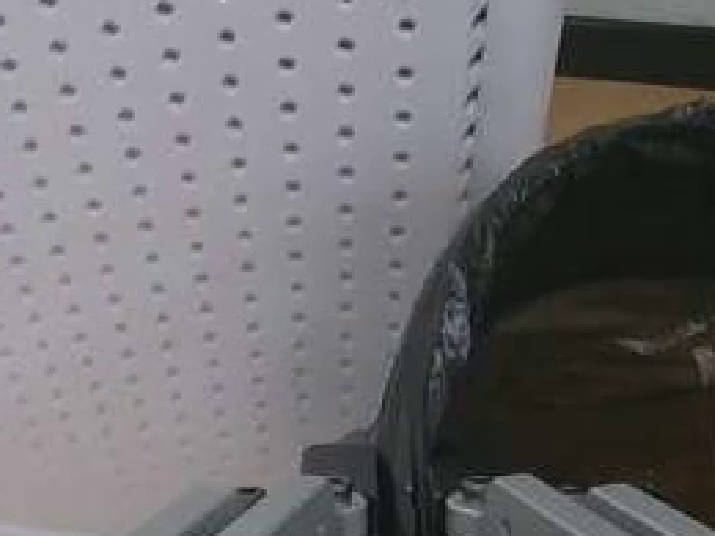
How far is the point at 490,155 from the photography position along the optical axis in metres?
0.336

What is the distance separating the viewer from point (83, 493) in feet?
1.673

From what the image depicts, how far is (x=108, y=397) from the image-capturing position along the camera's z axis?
450mm

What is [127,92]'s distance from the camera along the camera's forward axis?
1.080ft

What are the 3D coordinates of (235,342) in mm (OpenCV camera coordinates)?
(-47, 28, 412)

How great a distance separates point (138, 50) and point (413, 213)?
10.1 centimetres

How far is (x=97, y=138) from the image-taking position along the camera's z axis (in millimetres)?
345

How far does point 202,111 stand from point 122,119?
0.027m

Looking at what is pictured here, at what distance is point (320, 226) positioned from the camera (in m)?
0.362

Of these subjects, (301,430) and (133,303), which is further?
(301,430)

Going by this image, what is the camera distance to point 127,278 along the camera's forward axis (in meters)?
0.392

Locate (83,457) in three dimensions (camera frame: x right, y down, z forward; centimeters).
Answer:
(-12.3, 8.4, 48.7)

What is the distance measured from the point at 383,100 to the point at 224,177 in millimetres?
62

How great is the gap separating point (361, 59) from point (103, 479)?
10.73 inches

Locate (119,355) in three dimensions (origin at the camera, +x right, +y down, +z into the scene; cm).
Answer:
(-9.4, 3.4, 42.8)

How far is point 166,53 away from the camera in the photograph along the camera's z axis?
0.319 meters

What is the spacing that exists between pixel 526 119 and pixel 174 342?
0.545 feet

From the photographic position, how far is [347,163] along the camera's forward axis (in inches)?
13.38

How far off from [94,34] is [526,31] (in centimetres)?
12.5
